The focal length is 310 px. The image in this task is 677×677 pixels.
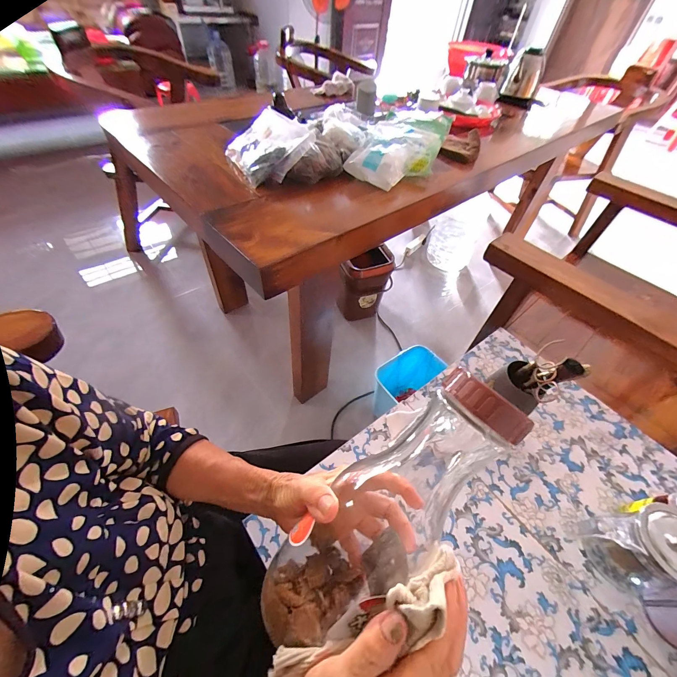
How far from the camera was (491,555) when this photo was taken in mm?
396

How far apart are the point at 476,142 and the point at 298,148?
49.3 cm

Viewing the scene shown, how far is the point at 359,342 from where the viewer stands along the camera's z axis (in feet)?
4.421

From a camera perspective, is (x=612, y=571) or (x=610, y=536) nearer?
(x=610, y=536)

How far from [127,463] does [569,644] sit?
0.516 metres

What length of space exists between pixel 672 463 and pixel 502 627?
391 mm

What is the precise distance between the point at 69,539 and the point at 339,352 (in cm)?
114.9

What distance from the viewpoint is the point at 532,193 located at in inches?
57.55

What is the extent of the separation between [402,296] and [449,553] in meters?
1.319

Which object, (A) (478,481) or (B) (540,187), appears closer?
(A) (478,481)

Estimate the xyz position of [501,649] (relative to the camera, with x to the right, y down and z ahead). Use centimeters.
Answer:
(17.8, 34.0, 34.2)

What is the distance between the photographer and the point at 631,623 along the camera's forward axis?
1.193 feet

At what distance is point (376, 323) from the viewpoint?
1.361 meters

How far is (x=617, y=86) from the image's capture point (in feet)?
5.372

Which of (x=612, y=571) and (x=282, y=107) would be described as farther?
(x=282, y=107)

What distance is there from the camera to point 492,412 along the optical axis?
0.204 meters

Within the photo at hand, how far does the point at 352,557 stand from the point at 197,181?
66.2cm

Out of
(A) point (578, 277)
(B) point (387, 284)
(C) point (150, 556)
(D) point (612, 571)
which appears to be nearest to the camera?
(C) point (150, 556)

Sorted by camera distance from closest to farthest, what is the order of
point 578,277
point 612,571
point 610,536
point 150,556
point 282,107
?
point 150,556 → point 610,536 → point 612,571 → point 578,277 → point 282,107

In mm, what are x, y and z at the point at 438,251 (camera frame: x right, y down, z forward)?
(543, -473, 1691)

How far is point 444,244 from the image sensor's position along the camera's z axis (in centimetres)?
164.8

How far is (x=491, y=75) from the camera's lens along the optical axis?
127.0 centimetres

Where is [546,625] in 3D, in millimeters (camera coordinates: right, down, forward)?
(238, 330, 358)
